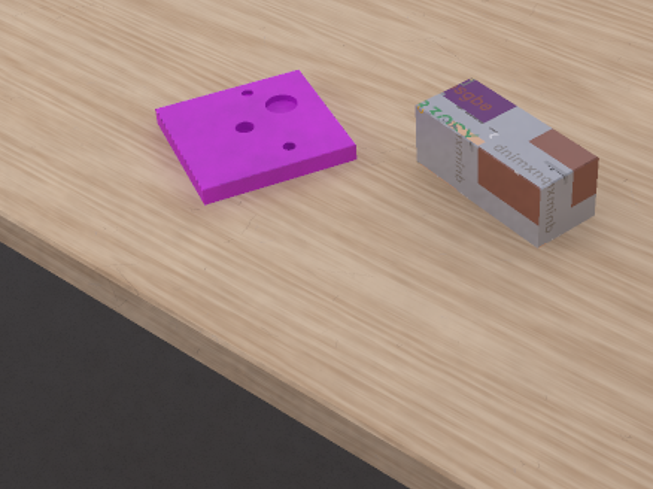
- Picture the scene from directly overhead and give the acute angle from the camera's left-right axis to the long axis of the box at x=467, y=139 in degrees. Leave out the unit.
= 53
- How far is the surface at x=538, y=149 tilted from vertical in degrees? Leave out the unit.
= 90
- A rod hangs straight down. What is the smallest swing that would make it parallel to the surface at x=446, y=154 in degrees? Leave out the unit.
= 0
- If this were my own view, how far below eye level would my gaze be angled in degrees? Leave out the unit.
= 40
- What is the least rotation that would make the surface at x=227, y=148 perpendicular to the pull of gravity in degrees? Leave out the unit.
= 0
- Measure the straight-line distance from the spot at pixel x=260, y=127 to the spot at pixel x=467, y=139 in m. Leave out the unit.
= 0.15
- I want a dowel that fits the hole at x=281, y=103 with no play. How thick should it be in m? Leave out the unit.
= 0.02
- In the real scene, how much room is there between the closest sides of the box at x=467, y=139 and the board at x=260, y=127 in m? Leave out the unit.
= 0.04
